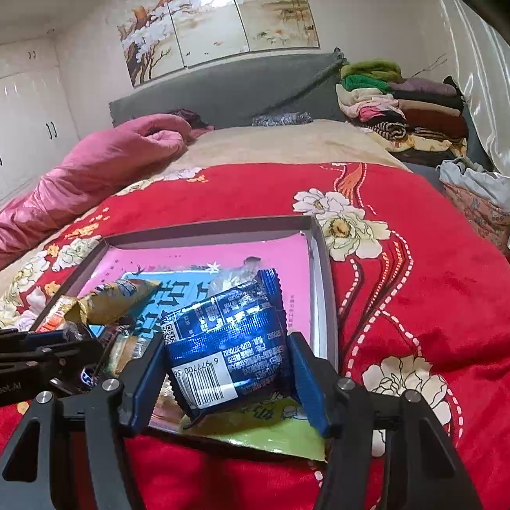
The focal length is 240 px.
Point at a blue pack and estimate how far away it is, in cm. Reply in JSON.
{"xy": [224, 344], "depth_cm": 10.0}
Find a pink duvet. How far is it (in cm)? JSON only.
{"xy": [109, 160], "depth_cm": 65.7}
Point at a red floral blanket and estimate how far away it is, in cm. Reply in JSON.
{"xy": [409, 282], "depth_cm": 16.1}
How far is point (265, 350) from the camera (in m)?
0.10
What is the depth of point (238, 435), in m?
0.10
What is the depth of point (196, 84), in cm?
156.4
